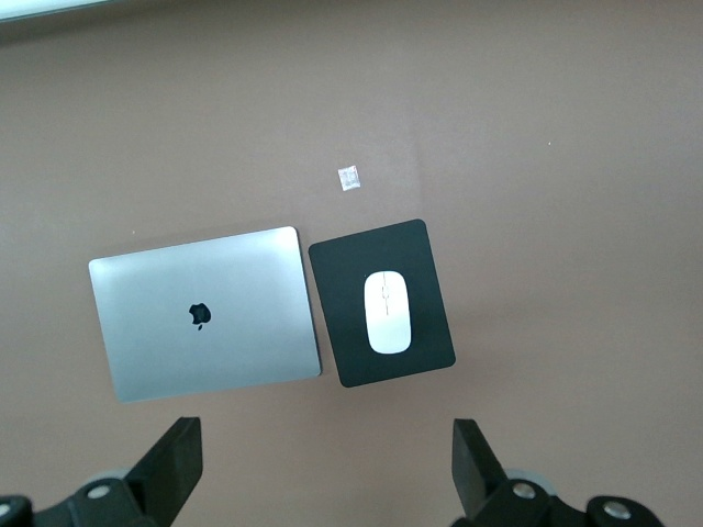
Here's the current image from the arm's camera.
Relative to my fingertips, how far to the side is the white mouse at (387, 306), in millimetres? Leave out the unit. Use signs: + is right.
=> 53
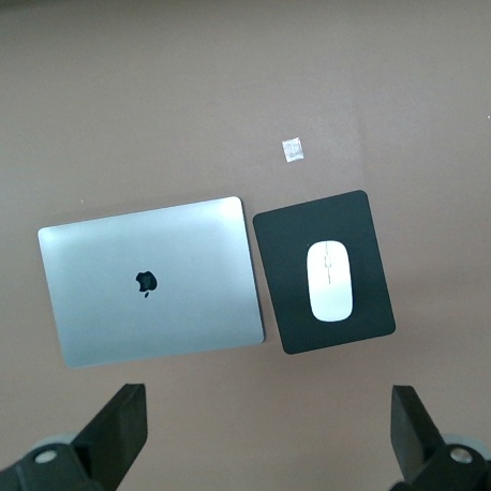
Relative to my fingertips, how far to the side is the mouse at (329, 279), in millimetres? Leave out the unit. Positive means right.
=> 56
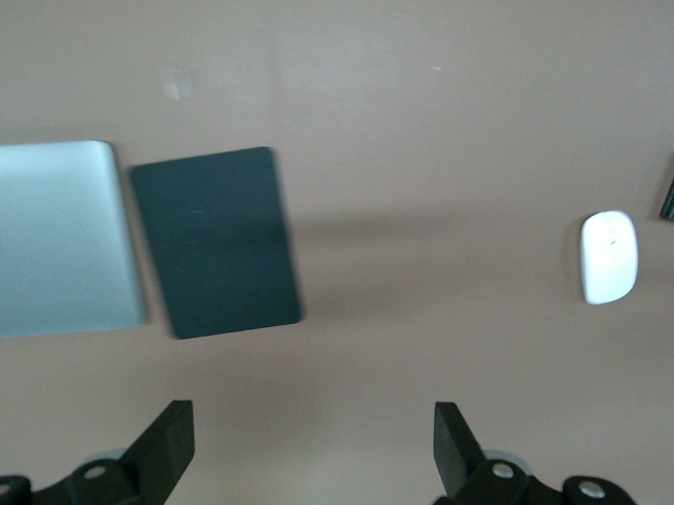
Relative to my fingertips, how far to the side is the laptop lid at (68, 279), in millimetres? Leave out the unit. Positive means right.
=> -297
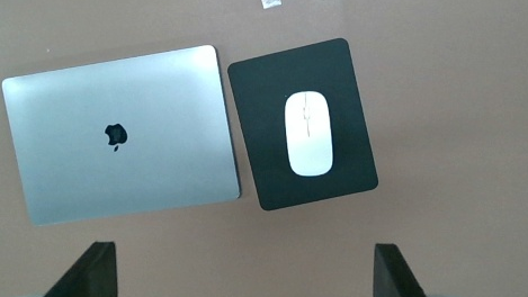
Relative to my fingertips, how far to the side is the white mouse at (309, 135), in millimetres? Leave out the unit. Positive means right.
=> 56
